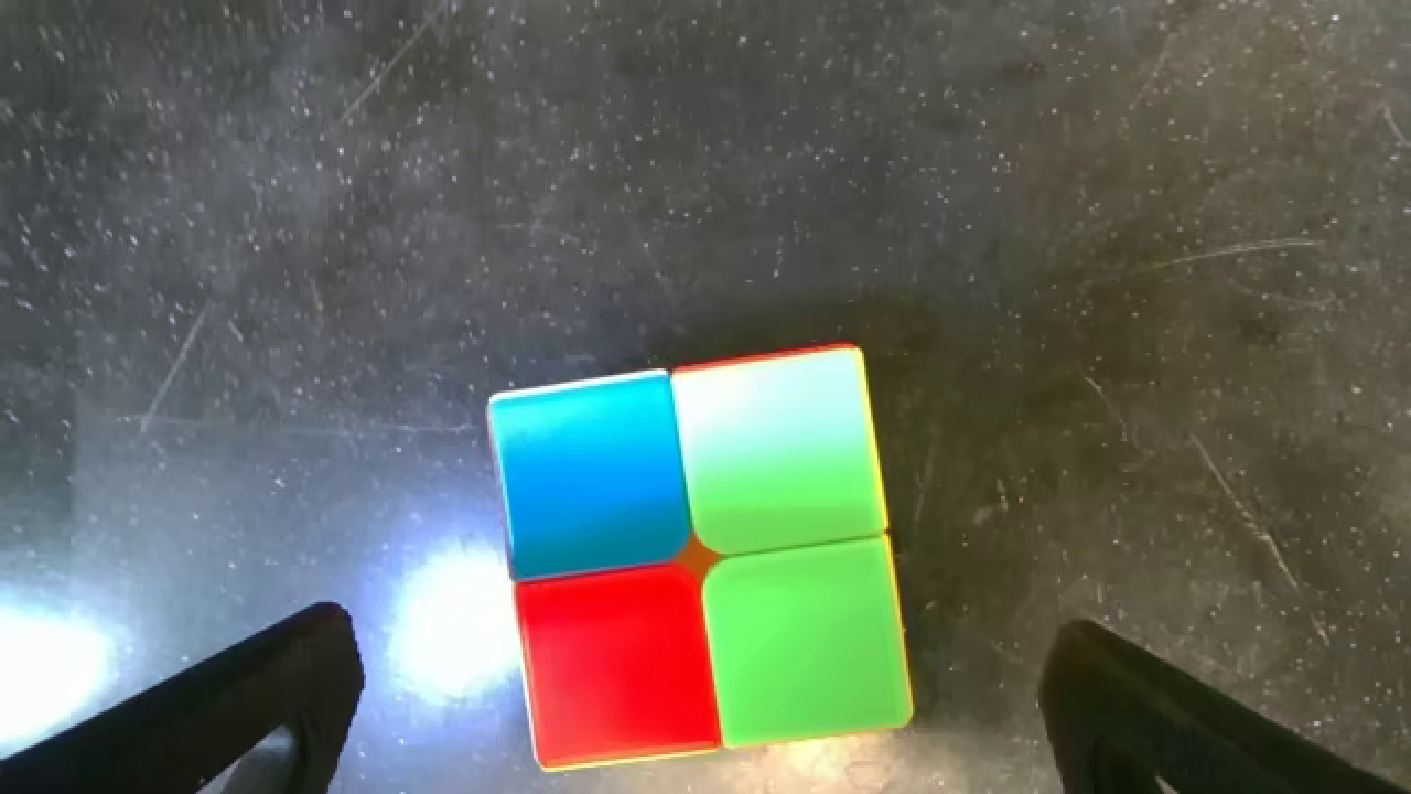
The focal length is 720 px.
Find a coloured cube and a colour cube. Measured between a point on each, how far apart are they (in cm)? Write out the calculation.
Coloured cube: at (585, 433), depth ≈ 9.2 cm
Colour cube: at (702, 570), depth ≈ 9.1 cm
Gap across the image ≈ 2.3 cm
Depth gap = 9.2 - 9.1 = 0.1 cm
Distance = sqrt(gap across the image^2 + depth gap^2) = sqrt(2.3^2 + 0.1^2) = 2.3 cm
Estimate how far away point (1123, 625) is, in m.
0.14
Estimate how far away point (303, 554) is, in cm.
14.6
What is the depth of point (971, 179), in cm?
13.9
